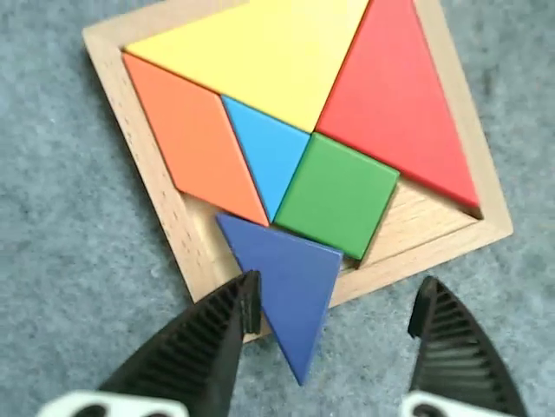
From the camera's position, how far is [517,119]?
155 millimetres

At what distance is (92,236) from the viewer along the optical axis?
0.461ft

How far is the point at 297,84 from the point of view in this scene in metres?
0.14

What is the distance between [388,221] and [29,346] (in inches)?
5.41

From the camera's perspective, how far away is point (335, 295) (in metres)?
0.15

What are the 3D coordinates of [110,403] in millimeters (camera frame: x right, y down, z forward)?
(-32, 35, 71)

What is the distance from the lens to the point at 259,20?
13.3 cm

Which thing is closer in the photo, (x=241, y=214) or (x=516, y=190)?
(x=241, y=214)

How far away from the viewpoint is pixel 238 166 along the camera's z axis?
0.442 feet

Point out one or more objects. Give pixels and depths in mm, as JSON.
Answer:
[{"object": "blue triangle", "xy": [290, 287], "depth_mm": 140}, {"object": "tray", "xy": [195, 256], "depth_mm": 136}, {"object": "carpet", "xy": [70, 261], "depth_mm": 140}]

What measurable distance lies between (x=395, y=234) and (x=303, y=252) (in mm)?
35

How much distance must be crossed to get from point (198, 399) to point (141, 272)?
3.01 inches

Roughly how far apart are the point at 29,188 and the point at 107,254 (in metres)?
0.03

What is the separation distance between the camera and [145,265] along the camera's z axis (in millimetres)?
143

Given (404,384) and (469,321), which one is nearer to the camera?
(469,321)

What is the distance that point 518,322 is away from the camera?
16.0 centimetres

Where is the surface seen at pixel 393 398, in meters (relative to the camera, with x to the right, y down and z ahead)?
(0.042, 0.075, 0.157)

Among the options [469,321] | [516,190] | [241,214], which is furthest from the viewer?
[516,190]
